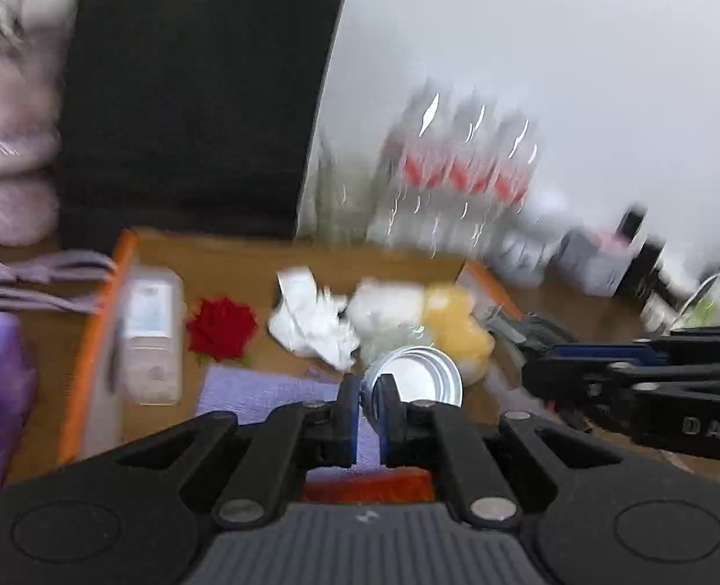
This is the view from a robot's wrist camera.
Prompt: Locate a cardboard box with one point. If something is missing from the image, reply "can't see it".
Response: <308, 253>

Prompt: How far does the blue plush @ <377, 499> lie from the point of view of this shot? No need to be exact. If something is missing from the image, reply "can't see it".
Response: can't see it

Prompt: distance camera the surface at <582, 90>
No need to be exact.
Response: 51 cm

Prompt: Find the distance between the surface at <165, 146> and the camera. No need to be exact.
Response: 36 cm

